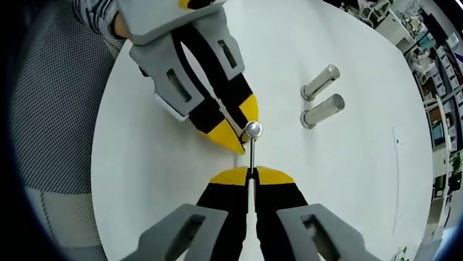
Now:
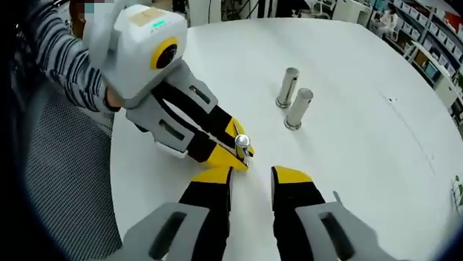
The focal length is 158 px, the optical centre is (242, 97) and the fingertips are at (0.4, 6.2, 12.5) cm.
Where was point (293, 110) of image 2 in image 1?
[317, 110]
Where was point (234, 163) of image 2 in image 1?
[234, 144]
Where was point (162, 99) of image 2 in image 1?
[180, 45]
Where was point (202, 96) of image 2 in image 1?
[229, 56]
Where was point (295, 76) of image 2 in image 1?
[334, 76]
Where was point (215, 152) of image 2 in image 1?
[220, 126]
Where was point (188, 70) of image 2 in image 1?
[224, 21]
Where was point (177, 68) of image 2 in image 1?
[213, 15]
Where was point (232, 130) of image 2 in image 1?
[247, 108]
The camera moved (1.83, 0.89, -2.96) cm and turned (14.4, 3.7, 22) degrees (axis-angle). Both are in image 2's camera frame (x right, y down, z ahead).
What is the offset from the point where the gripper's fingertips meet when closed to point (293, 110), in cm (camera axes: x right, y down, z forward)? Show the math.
Same point in image 1: (317, 110)
Lens distortion: too large to triangulate
Depth ≈ 19.9 cm
Right of the camera ≈ 6.7 cm
Down from the camera ≈ 1.7 cm
From the fingertips = (right, down, depth) − fingertips = (6.7, 1.7, 19.9) − (0.4, 6.2, 12.5) = (6.3, -4.5, 7.4) cm
Would closing now pinch that exact spot? no
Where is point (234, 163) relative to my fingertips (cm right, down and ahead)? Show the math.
Same point in image 1: (234, 144)
Lens distortion: small
With the camera's turn undone = (234, 144) rotated by (-14.4, -3.7, -22) degrees = (251, 192)
Disparity in y = 192 − 163 = 29 px
Pixels from centre = 192 − 97 = 95 px
Depth = (focal length × move down − pixels from centre × move ahead) / disparity = (158 × 0.89 − 95 × (-2.96)) / 29 = (140.62 − (-281.2)) / 29 = 421.82 / 29 = 14.5 cm
Right of the camera ≈ -0.9 cm
Down from the camera ≈ 6.5 cm
From the fingertips = (right, down, depth) − fingertips = (-0.9, 6.5, 14.5) − (0.4, 6.2, 12.5) = (-1.3, 0.3, 2.0) cm
Would closing now pinch that exact spot? no
